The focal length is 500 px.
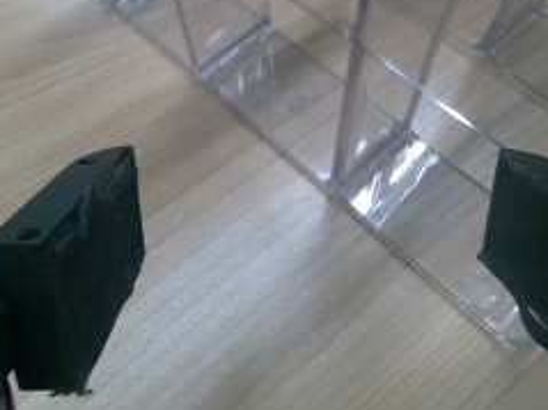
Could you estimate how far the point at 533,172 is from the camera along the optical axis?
92 millimetres

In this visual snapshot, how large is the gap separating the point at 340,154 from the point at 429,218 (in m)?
0.04

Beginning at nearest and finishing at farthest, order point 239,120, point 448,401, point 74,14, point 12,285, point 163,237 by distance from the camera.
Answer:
1. point 12,285
2. point 448,401
3. point 163,237
4. point 239,120
5. point 74,14

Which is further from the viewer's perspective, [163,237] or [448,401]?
[163,237]

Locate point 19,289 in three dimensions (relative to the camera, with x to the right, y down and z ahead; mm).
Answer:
(-37, 12, 73)

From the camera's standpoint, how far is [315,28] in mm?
224

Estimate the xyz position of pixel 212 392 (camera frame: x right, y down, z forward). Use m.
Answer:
(-0.020, 0.060, 0.160)

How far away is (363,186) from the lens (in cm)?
19.0

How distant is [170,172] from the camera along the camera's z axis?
19.5 centimetres

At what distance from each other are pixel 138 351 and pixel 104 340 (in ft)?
0.27

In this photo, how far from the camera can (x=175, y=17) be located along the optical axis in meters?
0.23

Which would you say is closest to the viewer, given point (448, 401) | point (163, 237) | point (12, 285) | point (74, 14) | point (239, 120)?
point (12, 285)

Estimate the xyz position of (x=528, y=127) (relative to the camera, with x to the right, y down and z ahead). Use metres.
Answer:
(0.104, -0.032, 0.199)

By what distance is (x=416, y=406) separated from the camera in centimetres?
15.7

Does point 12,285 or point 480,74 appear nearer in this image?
point 12,285

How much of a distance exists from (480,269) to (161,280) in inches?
4.42

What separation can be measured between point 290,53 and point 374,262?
10.1 centimetres

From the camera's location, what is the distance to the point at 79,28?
228 mm

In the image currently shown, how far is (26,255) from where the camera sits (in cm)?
7.1

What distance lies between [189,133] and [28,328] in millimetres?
135

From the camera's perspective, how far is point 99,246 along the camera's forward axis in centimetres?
8.9

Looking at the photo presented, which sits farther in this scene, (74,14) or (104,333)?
(74,14)

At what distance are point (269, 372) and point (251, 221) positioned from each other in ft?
0.17
